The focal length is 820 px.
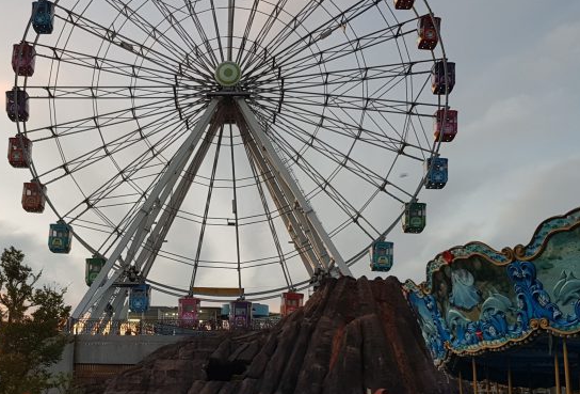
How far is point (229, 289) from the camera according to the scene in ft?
159

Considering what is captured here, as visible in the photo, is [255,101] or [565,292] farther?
[255,101]

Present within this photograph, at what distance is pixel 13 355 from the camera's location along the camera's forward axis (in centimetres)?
2696

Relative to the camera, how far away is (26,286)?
29.2 m

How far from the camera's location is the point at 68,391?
4506 centimetres

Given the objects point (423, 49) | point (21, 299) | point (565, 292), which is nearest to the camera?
point (565, 292)

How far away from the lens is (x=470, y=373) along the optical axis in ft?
63.9

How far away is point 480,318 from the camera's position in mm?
13876

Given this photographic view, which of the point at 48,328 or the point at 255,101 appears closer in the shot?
the point at 48,328

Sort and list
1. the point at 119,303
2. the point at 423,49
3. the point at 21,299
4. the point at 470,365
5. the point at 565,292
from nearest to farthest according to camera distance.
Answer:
the point at 565,292, the point at 470,365, the point at 21,299, the point at 423,49, the point at 119,303

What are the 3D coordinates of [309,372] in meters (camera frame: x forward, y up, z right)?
(40.53, -8.73, 0.98)

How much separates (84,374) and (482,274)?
41.9m

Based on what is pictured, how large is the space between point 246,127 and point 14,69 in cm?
1134

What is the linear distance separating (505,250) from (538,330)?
1378 millimetres

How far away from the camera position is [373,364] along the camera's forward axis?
131 ft

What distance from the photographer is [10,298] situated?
28.7m

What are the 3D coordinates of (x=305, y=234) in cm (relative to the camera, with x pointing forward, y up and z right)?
(4089, -187, 75)

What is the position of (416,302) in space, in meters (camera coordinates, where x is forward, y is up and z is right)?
(15.84, -2.04, 2.42)

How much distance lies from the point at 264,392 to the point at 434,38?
61.1 feet

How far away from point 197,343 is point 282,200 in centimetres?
1267

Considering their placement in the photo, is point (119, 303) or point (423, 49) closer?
point (423, 49)

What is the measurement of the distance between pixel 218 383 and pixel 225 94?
604 inches

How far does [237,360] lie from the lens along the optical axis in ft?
147
